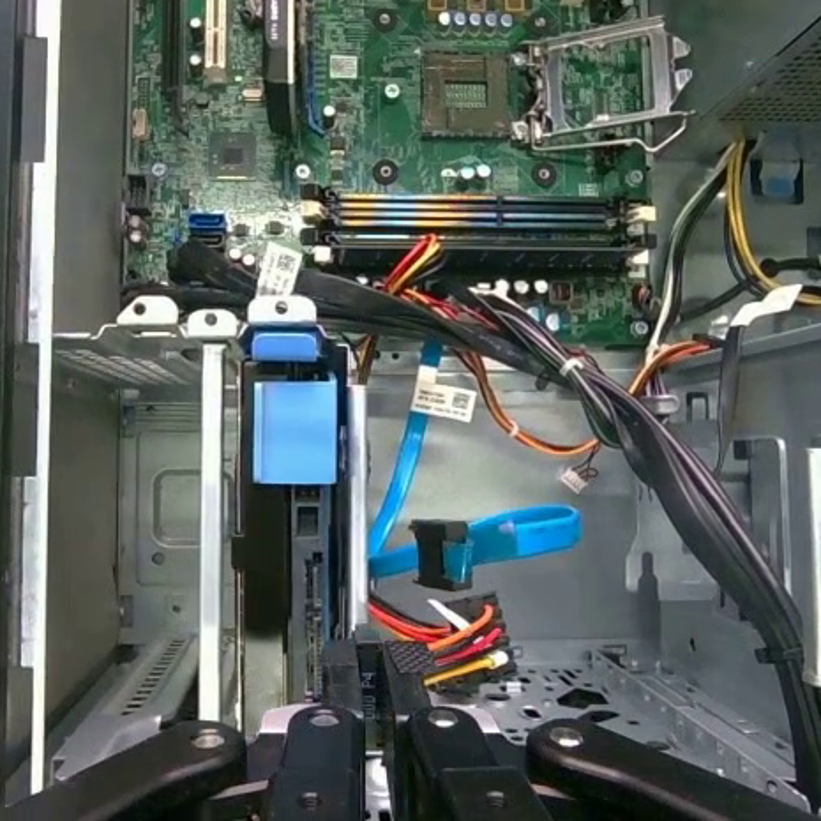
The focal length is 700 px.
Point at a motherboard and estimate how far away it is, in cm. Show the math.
Pixel: (327, 115)
Opposite edges: (128, 153), (647, 160)
Size in the image = √((647 - 128)² + (160 - 153)²) = 519 px
Real size ≈ 24.3 cm
Depth = focal length · real size / size in the image = 700 · 24.3 / 519 = 32.8 cm
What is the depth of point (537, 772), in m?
0.107
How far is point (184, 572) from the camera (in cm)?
32.4
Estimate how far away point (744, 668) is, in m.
0.264
